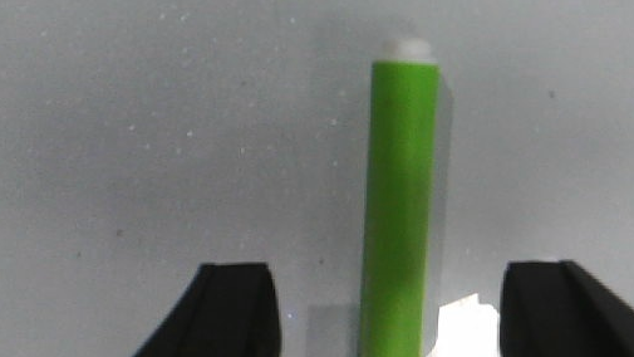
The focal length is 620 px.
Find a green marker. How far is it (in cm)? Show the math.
Position in the image: (404, 77)
Edges: (364, 247), (425, 251)
Size in pixels = √((425 - 364)² + (251 - 247)²) = 61 px
Actual size ≈ 1.5 cm
Depth = focal length · actual size / size in pixels = 620 · 1.5 / 61 = 15.2 cm
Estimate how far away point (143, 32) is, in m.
0.155
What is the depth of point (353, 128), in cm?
15.7
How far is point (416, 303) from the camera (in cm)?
15.0
